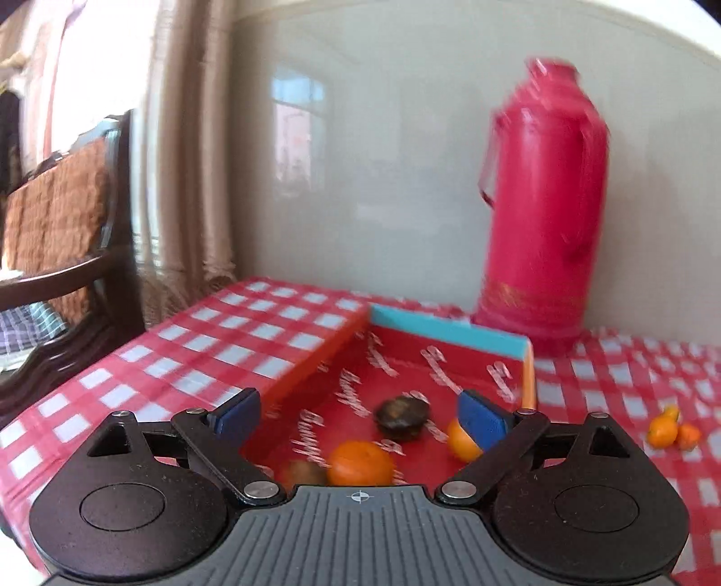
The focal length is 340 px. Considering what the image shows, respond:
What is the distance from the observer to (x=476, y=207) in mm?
476

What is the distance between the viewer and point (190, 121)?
488 mm

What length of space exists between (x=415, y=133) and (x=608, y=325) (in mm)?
449

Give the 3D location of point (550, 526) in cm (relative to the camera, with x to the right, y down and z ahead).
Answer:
(3.4, 3.9, 4.4)

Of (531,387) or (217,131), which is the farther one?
(217,131)

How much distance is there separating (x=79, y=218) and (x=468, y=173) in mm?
860

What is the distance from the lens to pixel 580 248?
1.017 feet

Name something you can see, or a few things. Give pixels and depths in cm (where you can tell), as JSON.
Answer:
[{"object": "wooden chair", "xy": [59, 252]}, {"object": "red box", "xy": [450, 326], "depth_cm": 32.4}, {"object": "brownish fruit", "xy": [306, 471], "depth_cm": 18.2}, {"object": "dark fruit", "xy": [400, 416], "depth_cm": 24.2}]

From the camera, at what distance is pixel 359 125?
49.2cm

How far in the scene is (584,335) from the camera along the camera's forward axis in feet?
1.354

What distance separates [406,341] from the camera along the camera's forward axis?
34.8 centimetres

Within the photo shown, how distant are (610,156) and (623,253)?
15.5cm

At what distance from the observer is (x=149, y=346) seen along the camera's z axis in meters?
0.358

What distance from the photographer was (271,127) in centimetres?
54.1

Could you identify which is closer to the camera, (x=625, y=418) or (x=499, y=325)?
(x=625, y=418)

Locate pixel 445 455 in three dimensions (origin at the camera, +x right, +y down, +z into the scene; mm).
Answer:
(66, 110, 236)

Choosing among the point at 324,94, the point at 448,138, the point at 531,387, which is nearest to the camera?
the point at 531,387

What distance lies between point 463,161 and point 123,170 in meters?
0.684
